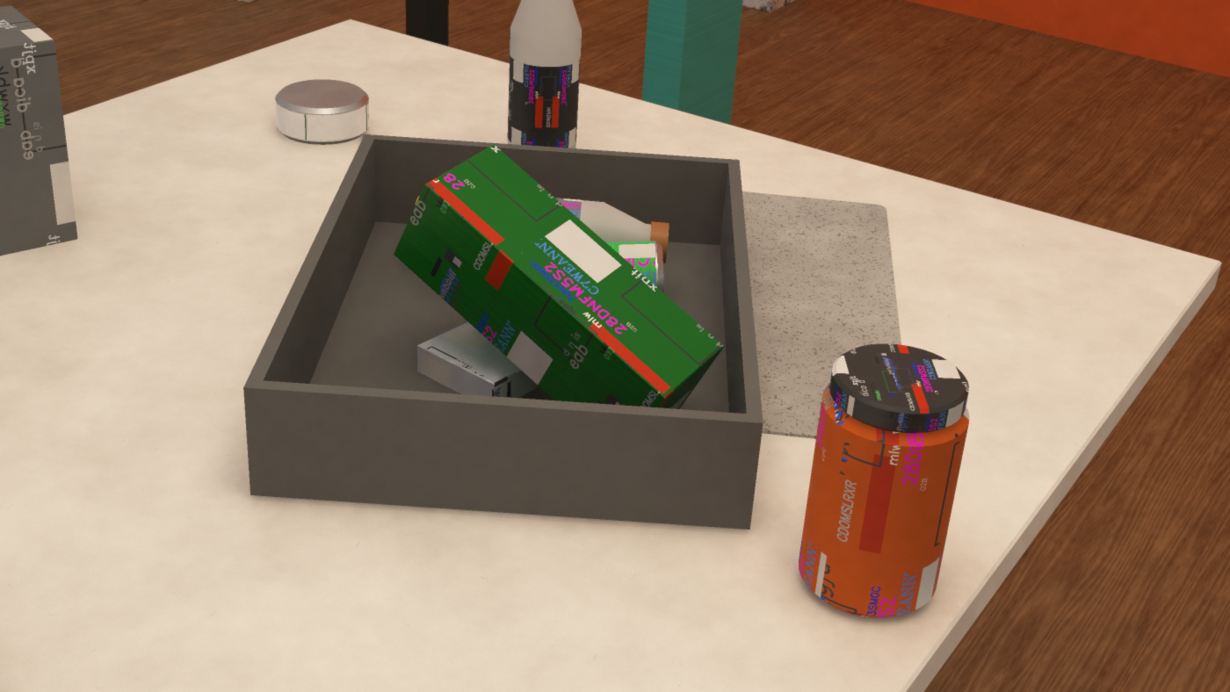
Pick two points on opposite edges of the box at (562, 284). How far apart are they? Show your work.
True size ~ 9.6 cm
Endpoints: (503, 352), (601, 240)
Size in the image = sqrt((601 - 503)**2 + (352 - 240)**2) = 149 px
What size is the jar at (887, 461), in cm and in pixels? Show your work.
True size ~ 15.1 cm
Endpoints: (866, 615), (904, 345)
Size in the image = sqrt((904 - 866)**2 + (615 - 345)**2) = 273 px
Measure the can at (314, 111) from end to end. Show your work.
True size ~ 8.3 cm
Endpoints: (276, 111), (368, 111)
Size in the image = 368 - 276 = 92 px
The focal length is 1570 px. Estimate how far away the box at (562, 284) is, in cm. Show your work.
Distance from the camera = focal length * true size / size in the image = 1570 * 9.6 / 149 = 101.2 cm
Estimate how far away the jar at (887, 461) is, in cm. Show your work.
Distance from the camera = focal length * true size / size in the image = 1570 * 15.1 / 273 = 86.8 cm
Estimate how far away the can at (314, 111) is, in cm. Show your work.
Distance from the camera = focal length * true size / size in the image = 1570 * 8.3 / 92 = 141.6 cm
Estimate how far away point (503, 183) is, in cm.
100.8
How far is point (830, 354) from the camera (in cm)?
113.6
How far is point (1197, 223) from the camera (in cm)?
311.2
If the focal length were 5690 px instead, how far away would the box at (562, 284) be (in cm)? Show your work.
Distance from the camera = focal length * true size / size in the image = 5690 * 9.6 / 149 = 366.6 cm
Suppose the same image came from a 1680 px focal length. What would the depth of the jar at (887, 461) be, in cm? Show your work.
Distance from the camera = focal length * true size / size in the image = 1680 * 15.1 / 273 = 92.9 cm
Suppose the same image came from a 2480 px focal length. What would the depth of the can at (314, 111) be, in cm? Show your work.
Distance from the camera = focal length * true size / size in the image = 2480 * 8.3 / 92 = 223.7 cm
